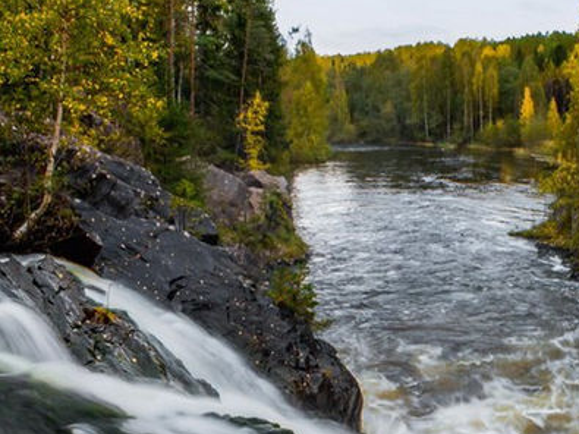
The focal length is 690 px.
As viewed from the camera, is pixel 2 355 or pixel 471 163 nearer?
pixel 2 355

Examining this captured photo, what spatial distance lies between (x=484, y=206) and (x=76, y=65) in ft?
108

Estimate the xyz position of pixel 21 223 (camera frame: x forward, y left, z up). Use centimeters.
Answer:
(1464, 575, -15)

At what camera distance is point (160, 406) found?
976cm

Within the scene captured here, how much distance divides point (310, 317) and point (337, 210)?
25.7 meters

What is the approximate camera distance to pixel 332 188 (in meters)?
54.2

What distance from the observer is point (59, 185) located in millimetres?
15241

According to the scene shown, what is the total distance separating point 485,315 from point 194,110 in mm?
27601

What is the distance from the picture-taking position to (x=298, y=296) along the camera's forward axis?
1631 cm

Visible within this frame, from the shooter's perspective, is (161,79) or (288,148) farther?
(288,148)

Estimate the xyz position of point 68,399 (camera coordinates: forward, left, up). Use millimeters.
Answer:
(8852, 2900, -2390)

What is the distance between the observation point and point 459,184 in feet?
183

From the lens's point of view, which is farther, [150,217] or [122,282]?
[150,217]

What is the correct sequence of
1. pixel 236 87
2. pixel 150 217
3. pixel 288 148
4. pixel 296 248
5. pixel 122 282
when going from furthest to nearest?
pixel 288 148 > pixel 236 87 > pixel 296 248 > pixel 150 217 > pixel 122 282

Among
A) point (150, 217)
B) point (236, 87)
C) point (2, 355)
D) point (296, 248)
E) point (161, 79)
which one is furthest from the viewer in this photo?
point (236, 87)

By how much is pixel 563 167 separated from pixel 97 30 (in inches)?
1162

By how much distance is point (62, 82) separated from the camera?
14.5 meters

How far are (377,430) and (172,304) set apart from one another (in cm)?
480

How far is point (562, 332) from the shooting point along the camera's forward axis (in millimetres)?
18519

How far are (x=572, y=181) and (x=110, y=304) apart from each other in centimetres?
2957

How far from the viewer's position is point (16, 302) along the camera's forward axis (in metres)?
10.7

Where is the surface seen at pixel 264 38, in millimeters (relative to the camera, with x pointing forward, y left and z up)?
(46430, 1697, 11701)

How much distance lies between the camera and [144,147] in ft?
83.1
